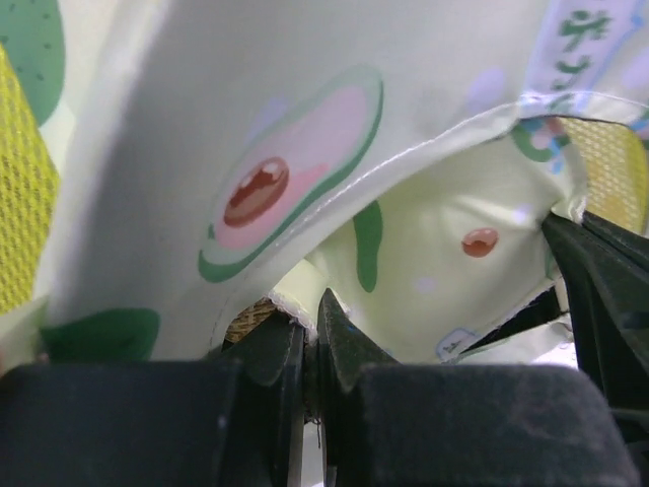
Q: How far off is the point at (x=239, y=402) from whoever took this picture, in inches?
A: 1.6 inches.
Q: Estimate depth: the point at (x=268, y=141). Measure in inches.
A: 3.3 inches.
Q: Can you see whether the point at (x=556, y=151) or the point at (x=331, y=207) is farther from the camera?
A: The point at (x=556, y=151).
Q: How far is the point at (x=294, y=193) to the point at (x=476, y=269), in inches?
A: 4.6 inches.
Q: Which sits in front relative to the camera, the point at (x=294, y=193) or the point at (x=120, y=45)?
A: The point at (x=120, y=45).
